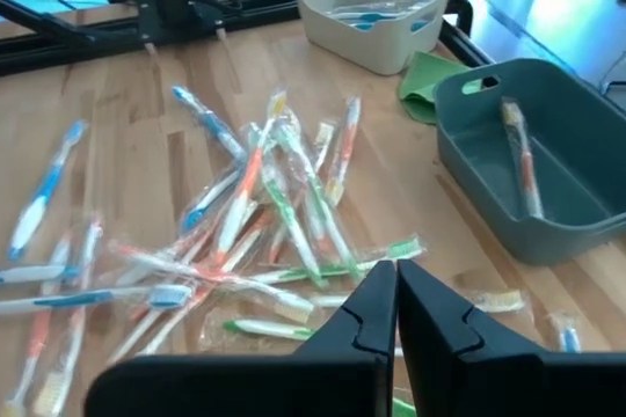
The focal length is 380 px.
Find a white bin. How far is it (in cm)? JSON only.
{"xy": [378, 48], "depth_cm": 48.4}
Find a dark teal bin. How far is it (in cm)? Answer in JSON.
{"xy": [610, 174], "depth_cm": 35.3}
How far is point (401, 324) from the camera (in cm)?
9.1
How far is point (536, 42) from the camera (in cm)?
214.1
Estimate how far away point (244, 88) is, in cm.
50.3
